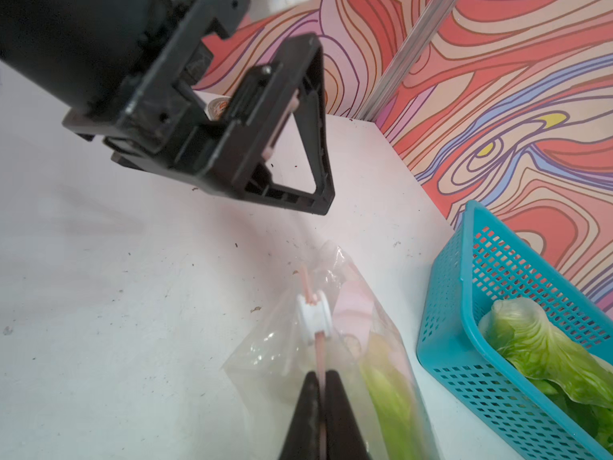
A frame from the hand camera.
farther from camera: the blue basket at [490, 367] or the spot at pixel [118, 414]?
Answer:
blue basket at [490, 367]
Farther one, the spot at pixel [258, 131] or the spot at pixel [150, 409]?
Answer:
spot at pixel [150, 409]
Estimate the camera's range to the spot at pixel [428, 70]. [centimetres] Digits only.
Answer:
59.9
